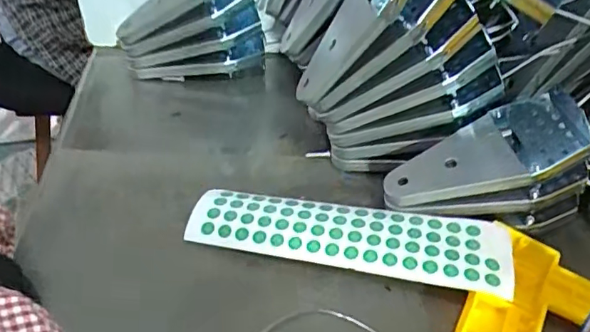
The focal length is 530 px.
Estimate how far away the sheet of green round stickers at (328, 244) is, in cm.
37.5
